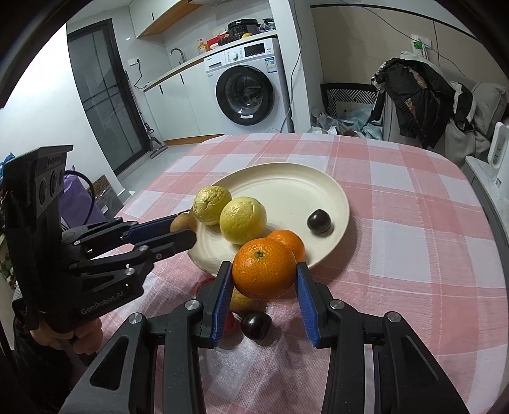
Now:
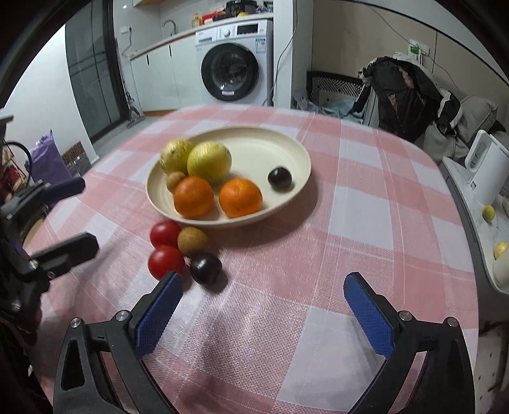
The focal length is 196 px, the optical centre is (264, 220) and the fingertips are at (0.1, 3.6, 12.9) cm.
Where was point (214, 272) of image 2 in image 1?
[264, 327]
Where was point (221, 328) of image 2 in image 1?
[274, 377]
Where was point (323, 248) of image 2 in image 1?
[365, 292]
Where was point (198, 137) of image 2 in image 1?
[228, 178]
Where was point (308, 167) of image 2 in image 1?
[345, 205]
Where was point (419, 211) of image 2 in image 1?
[453, 234]
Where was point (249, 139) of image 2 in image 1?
[281, 176]
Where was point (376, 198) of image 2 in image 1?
[412, 228]
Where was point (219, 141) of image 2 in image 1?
[250, 181]
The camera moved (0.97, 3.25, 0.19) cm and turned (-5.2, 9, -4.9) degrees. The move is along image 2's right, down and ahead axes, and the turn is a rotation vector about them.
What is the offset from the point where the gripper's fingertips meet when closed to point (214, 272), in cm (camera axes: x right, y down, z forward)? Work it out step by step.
Match in image 1: (264, 327)
Lens distortion: too large to triangulate
Estimated depth: about 13.9 cm
Right of the camera: about -3.7 cm
Down from the camera: about 3.8 cm
Offset = (right, down, depth) - fingertips = (-3.7, 3.8, 13.9) - (0.1, 3.6, 12.9) = (-3.8, 0.2, 1.0) cm
Between the fingers? maybe
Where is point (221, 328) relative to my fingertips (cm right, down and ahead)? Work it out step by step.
Match in image 1: (274, 377)
Lens distortion: too large to triangulate
Estimated depth: about 12.6 cm
Right of the camera: about -3.1 cm
Down from the camera: about 8.0 cm
Offset = (right, down, depth) - fingertips = (-3.1, 8.0, 12.6) - (0.1, 3.6, 12.9) = (-3.2, 4.4, -0.3) cm
Between the fingers? no
